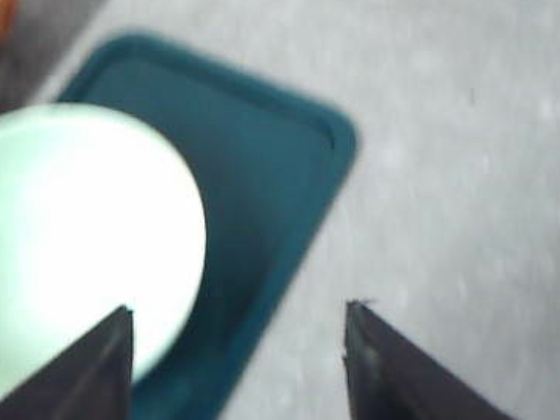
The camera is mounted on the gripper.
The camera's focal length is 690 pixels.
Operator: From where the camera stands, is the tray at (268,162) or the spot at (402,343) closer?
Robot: the spot at (402,343)
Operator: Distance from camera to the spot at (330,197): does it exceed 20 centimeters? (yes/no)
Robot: yes
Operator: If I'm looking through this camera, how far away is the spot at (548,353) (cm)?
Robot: 33.0 centimeters
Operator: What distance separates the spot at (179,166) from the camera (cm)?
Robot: 30.1 centimeters
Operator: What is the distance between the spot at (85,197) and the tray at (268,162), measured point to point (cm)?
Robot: 9.6 centimeters
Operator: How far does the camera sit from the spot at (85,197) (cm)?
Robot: 33.2 centimeters
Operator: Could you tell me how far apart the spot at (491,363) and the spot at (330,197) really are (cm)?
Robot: 10.6 centimeters
